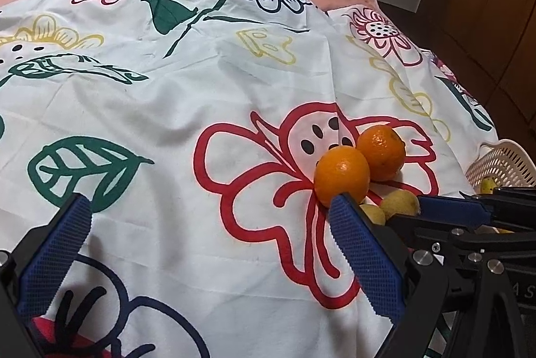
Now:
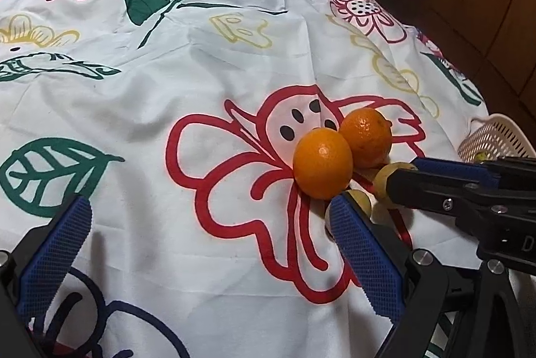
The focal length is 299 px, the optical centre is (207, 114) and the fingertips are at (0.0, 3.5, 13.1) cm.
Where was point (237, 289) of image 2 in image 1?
[256, 291]
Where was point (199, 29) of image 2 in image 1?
[227, 42]
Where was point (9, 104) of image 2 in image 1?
[42, 101]
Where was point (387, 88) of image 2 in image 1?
[402, 110]
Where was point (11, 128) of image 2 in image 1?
[44, 124]
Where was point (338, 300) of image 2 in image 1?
[348, 307]
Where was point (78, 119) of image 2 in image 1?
[110, 121]
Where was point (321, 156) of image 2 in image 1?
[341, 171]
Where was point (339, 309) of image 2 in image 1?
[348, 315]
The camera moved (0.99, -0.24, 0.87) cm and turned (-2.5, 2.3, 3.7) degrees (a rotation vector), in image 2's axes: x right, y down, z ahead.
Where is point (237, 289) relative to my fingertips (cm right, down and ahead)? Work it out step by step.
In image 1: (256, 291)
Lens distortion: too large to triangulate
Depth ≈ 11.5 cm
Right of the camera ≈ 1.3 cm
Down from the camera ≈ 7.7 cm
Offset = (right, down, depth) − fingertips = (1.3, 7.7, 11.5) − (0.0, 3.5, 13.1) = (1.3, 4.2, -1.6) cm
Between the fingers? no
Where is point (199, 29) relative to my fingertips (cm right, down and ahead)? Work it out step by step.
In image 1: (227, 42)
Lens distortion: too large to triangulate
Depth ≈ 26.3 cm
Right of the camera ≈ -0.8 cm
Down from the camera ≈ -7.6 cm
Offset = (right, down, depth) − fingertips = (-0.8, -7.6, 26.3) − (0.0, 3.5, 13.1) = (-0.8, -11.1, 13.2) cm
Between the fingers? no
